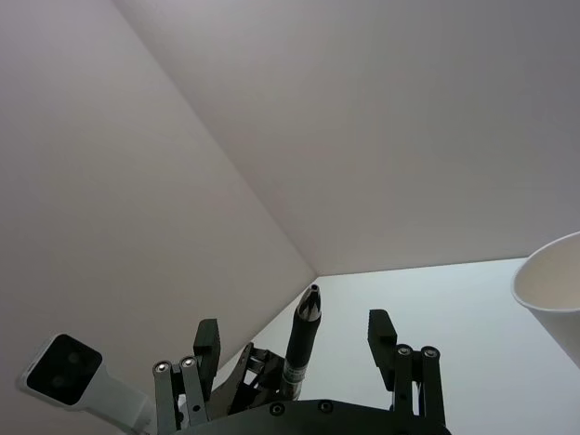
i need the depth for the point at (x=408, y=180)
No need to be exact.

55 cm

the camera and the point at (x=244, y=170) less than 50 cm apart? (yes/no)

No

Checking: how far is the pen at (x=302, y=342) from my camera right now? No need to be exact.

16 cm

